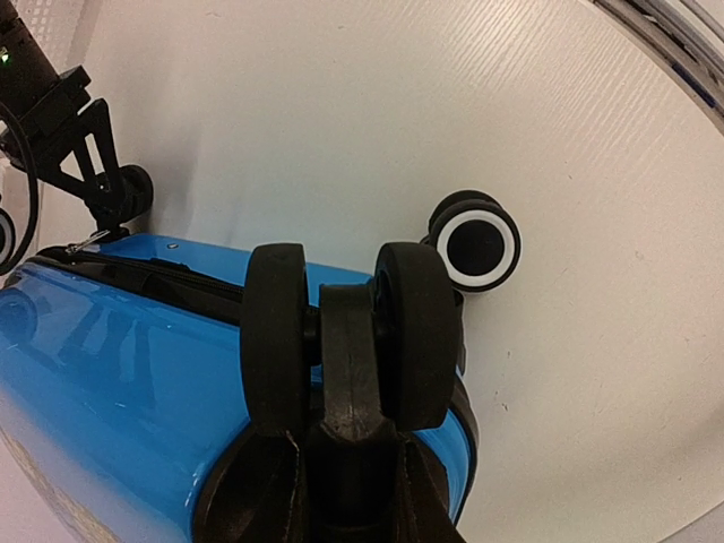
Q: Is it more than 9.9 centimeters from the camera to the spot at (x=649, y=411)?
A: Yes
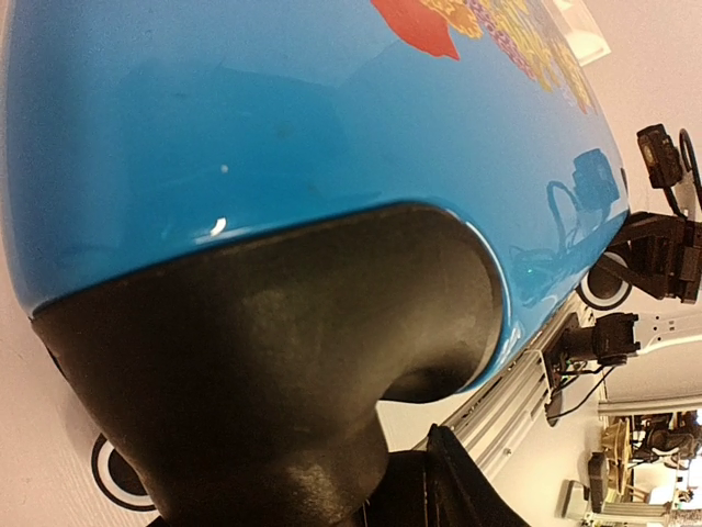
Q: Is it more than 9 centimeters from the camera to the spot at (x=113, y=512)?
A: Yes
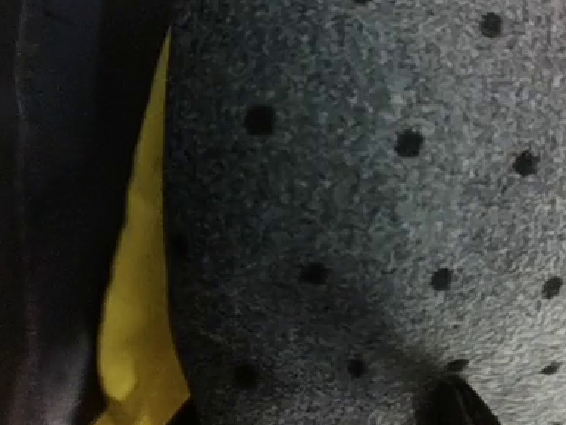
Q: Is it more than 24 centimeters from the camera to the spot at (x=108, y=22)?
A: No
